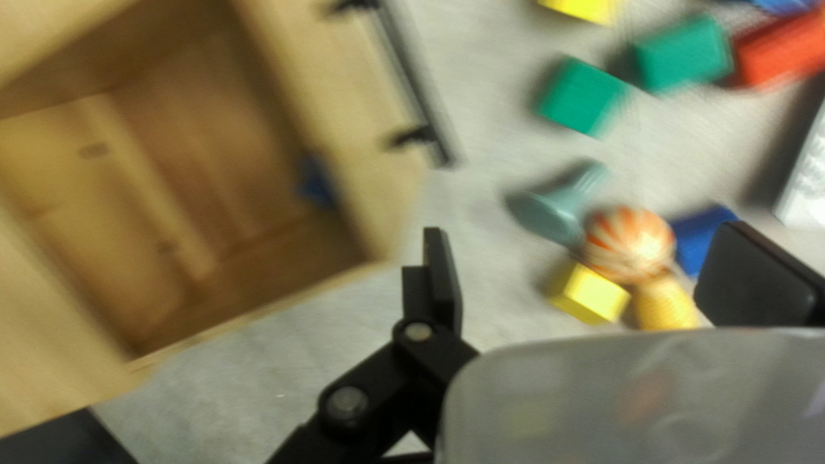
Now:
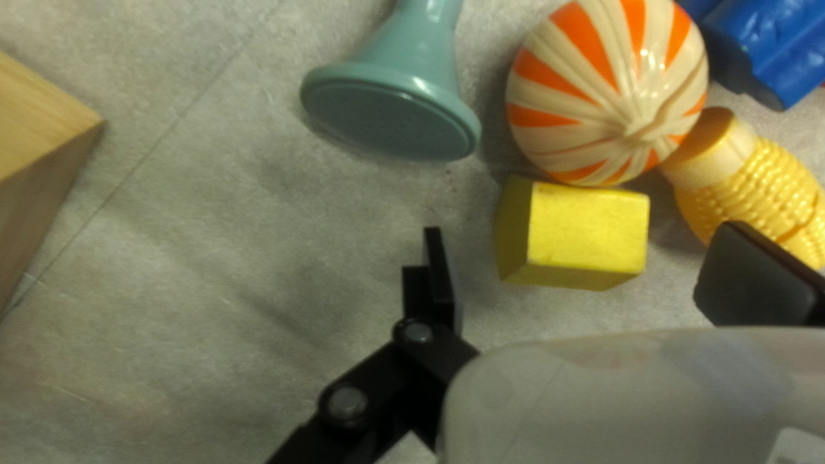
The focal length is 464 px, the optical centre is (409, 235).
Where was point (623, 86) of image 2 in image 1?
[634, 246]
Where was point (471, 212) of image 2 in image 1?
[546, 266]
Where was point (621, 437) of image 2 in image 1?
on the gripper
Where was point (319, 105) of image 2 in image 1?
[522, 202]
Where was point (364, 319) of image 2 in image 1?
[468, 294]
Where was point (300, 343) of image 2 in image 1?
hidden
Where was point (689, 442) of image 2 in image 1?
on the gripper
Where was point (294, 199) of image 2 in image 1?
[474, 226]
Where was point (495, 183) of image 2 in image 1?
[566, 259]
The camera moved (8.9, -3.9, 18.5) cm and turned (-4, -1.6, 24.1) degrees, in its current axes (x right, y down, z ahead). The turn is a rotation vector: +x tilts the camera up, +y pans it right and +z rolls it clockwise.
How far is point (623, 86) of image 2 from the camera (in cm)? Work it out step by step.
In image 1: (634, 246)
Lens distortion: small
With the camera's turn undone = (634, 246) rotated by (4, 1.6, -24.1) degrees = (629, 117)
Disparity in y = 117 - 86 = 31 px
Pixels from centre = 117 - 235 = -118 px
Depth = (focal length × move down - pixels from centre × move ahead) / disparity = (464 × (-3.9) - (-118) × 18.5) / 31 = (-1809.6 - (-2183)) / 31 = 373.4 / 31 = 12.0 cm
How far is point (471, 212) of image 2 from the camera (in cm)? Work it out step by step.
In image 1: (546, 266)
Lens distortion: small
With the camera's turn undone = (546, 266) rotated by (4, 1.6, -24.1) degrees = (554, 173)
Disparity in x = 554 - 471 = 83 px
Pixels from centre = 554 - 409 = 145 px
Depth = (focal length × move right - pixels from centre × move ahead) / disparity = (464 × 8.9 - 145 × 18.5) / 83 = (4129.6 - 2682.5) / 83 = 1447.1 / 83 = 17.4 cm
